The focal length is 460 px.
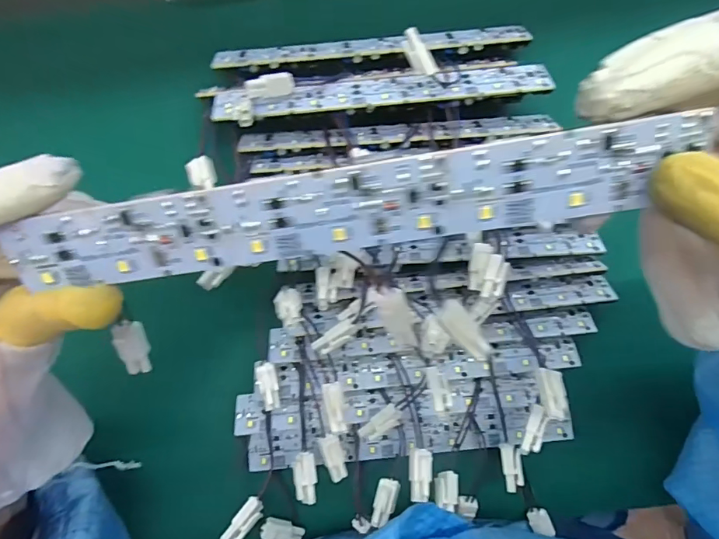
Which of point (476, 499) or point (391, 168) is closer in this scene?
point (391, 168)

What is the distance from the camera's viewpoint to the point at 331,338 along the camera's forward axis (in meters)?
0.252

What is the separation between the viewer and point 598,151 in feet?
0.385

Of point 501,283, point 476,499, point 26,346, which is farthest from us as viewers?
point 476,499

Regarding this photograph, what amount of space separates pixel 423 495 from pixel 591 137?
0.646 feet

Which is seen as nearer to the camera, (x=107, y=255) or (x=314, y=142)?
(x=107, y=255)

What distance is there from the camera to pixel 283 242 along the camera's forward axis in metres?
0.132

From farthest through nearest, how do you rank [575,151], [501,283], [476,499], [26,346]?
[476,499] > [501,283] > [26,346] > [575,151]

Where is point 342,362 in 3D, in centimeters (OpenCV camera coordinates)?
(-1.0, 5.6, 28.1)

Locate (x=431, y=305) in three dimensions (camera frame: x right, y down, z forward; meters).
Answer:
(0.044, 0.022, 0.283)

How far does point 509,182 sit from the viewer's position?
0.401 ft

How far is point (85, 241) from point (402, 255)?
7.03 inches

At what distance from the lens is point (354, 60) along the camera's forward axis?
0.290 metres

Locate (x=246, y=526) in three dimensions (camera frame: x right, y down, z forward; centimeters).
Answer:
(-6.2, 14.0, 25.2)

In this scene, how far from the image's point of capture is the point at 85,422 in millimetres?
205

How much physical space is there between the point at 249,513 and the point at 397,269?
0.161m

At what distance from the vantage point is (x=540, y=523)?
10.91 inches

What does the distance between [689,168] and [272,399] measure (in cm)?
21.9

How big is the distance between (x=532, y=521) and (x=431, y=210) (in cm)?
24.2

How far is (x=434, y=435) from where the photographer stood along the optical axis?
27.7cm

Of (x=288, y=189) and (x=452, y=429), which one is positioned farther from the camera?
(x=452, y=429)

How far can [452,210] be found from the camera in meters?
0.127

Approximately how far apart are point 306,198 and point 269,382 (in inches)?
6.47
